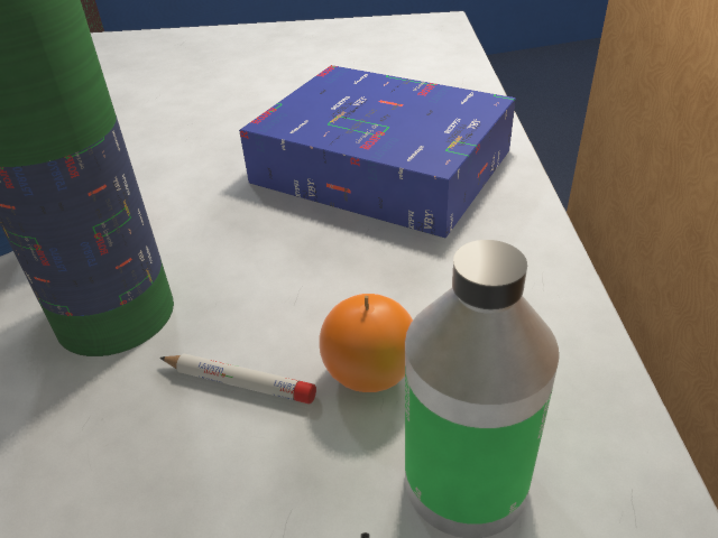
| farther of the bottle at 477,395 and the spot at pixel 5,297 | The spot at pixel 5,297. |
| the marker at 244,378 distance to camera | 16.3 in. |
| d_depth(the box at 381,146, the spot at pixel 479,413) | 11.0 in. |
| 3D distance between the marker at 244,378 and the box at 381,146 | 9.5 in. |
